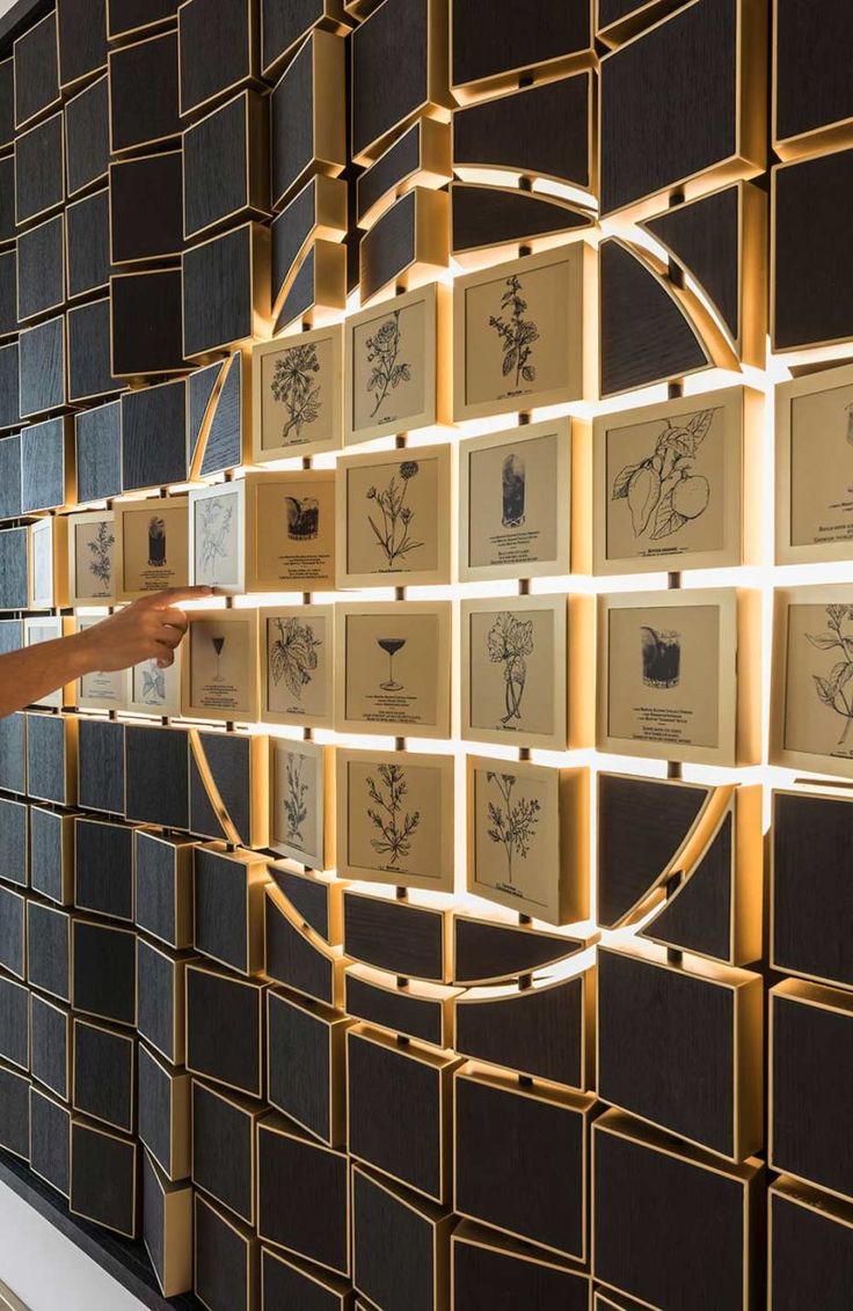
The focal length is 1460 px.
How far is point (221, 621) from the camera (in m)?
1.88
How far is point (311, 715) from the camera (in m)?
1.76
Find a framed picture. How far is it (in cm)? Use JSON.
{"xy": [677, 484], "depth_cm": 140.3}
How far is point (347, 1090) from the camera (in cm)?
174.8
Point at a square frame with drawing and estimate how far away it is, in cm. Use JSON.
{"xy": [682, 675], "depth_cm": 140.5}
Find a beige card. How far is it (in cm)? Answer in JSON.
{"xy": [396, 818], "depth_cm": 166.6}
